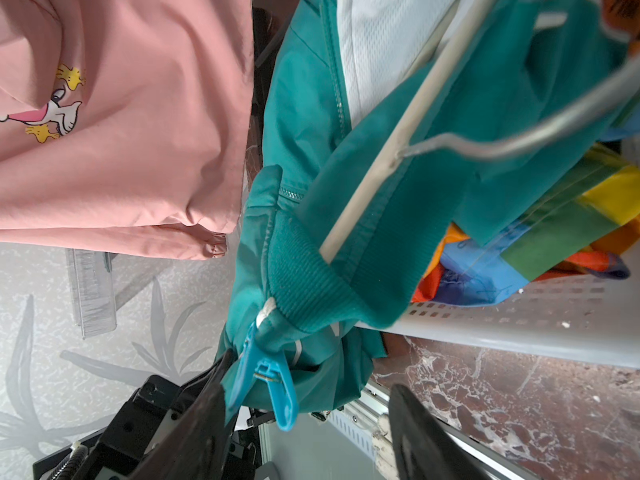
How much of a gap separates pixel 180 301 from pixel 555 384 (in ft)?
2.406

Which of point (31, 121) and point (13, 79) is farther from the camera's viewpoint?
point (31, 121)

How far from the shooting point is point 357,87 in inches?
7.16

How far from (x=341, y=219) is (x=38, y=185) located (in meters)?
0.388

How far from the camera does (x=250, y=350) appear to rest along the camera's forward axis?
0.370 ft

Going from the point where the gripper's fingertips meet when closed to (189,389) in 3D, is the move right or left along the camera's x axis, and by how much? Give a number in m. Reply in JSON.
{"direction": "left", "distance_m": 0.085}

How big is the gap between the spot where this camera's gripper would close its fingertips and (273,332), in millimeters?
25

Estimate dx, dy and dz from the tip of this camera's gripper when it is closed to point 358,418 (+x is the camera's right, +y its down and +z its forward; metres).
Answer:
(0.071, 0.240, 0.379)

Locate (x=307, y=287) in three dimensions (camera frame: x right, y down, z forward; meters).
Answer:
(-0.005, 0.017, 0.104)

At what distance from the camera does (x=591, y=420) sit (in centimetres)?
24.3

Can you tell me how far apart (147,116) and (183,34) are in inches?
4.30

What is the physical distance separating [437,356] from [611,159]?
0.255m

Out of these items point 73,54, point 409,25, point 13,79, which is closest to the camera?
point 409,25

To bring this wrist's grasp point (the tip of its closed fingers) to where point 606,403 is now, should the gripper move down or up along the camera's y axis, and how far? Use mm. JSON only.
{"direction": "down", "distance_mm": 73}

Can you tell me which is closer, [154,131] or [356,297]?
[356,297]

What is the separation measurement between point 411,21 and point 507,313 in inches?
7.38

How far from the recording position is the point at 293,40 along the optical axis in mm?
227

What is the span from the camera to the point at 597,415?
240 millimetres

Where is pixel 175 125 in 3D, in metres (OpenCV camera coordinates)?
(-0.198, -0.146, 0.358)

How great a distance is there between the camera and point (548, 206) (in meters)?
0.171

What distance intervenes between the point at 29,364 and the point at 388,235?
793 mm

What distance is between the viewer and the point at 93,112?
0.333m

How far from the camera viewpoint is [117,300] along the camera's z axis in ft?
2.003

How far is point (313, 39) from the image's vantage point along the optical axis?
211mm

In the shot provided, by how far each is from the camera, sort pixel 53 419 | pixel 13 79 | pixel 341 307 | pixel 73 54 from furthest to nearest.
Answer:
pixel 53 419, pixel 73 54, pixel 13 79, pixel 341 307

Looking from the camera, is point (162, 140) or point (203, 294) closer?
point (162, 140)

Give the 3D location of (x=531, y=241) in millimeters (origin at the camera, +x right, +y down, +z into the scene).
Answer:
(130, 1, 175)
